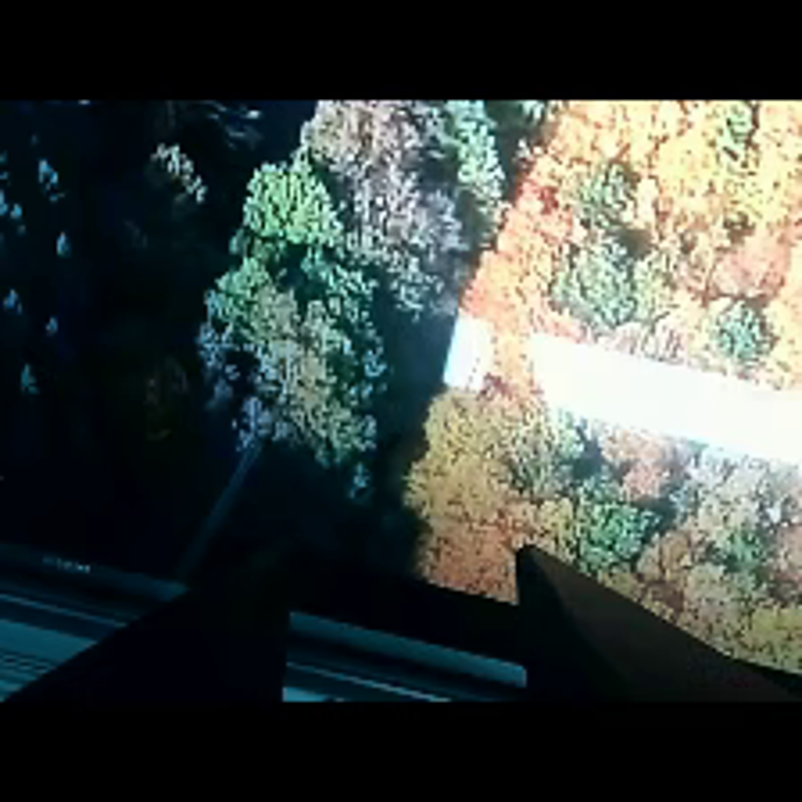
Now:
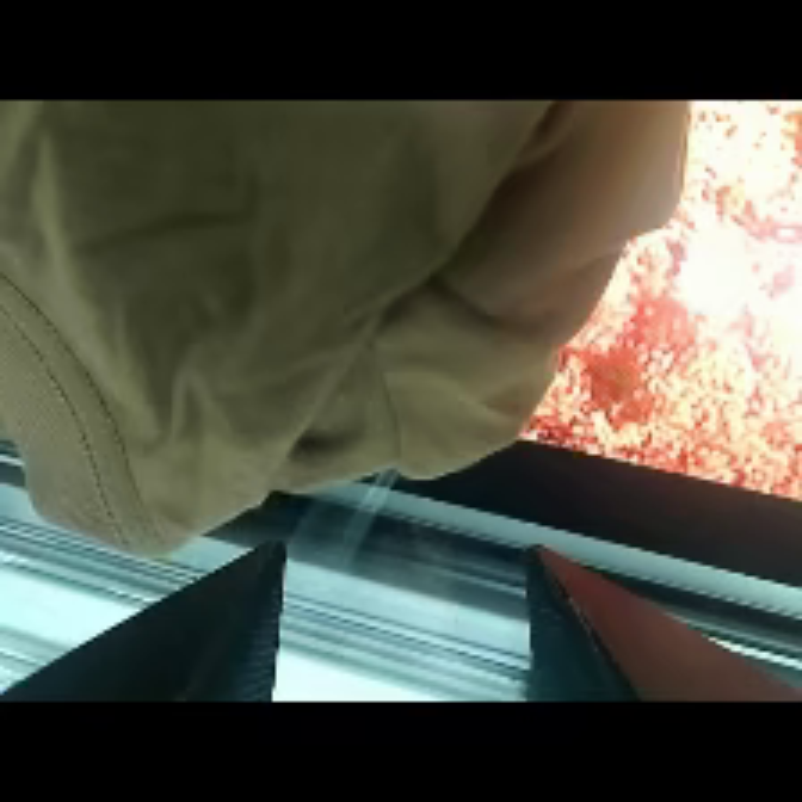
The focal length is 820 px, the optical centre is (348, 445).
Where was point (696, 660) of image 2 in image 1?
on the gripper
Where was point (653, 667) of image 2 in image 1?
on the gripper
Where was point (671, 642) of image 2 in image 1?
on the gripper
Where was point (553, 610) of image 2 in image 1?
on the gripper
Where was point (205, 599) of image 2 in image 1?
on the gripper
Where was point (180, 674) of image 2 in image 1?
on the gripper
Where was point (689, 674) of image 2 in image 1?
on the gripper
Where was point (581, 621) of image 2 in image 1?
on the gripper
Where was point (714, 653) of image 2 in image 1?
on the gripper
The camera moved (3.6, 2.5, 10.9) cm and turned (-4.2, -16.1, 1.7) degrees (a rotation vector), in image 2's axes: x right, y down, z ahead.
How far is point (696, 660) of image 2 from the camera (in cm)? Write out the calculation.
In image 1: it moves with the camera, so can't triangulate
Estimated depth ≈ 11.3 cm
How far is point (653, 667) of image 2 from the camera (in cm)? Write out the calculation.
In image 1: it moves with the camera, so can't triangulate
Estimated depth ≈ 11.1 cm
